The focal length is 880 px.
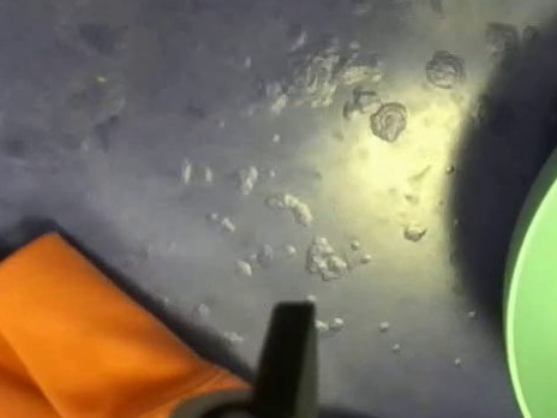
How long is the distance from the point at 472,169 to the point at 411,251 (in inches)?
1.49

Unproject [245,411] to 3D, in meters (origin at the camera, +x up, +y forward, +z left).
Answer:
(-0.027, 0.118, 0.004)

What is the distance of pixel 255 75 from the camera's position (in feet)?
1.01

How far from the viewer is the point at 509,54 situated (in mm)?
303

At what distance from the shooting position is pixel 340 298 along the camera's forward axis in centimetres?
33.0

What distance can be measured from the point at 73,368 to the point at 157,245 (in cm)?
5.2

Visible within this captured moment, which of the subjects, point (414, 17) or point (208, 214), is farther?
point (208, 214)

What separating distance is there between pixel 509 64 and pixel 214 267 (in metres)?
0.13

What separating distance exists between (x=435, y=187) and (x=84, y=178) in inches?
4.90

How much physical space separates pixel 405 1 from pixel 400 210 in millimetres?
74

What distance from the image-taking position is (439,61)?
0.30 meters

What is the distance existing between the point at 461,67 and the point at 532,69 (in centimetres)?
2.5

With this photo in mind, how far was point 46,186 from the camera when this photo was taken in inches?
12.67

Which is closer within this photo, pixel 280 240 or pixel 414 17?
pixel 414 17

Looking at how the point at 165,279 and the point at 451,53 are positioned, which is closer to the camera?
the point at 451,53

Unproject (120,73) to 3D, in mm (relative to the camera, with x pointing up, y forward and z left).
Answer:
(46, 310, 53)

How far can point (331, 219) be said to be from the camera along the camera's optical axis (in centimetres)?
32.2

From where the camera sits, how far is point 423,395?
33.9 centimetres

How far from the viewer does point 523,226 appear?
0.830 ft

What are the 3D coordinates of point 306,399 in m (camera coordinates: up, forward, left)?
(-0.029, 0.133, -0.004)

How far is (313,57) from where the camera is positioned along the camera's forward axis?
1.004 feet
